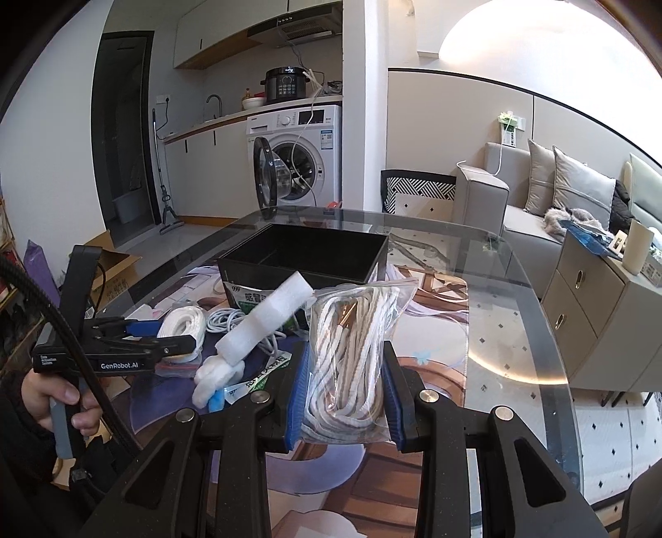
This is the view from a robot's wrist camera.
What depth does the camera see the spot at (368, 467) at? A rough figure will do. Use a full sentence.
Relative to the camera, the spot at (368, 467) sits at a depth of 6 inches.

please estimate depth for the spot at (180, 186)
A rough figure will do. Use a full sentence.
The spot at (180, 186) has a depth from the camera of 73 inches.

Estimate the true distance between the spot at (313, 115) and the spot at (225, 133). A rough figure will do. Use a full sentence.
The distance from the spot at (313, 115) to the spot at (225, 133) is 30 inches.

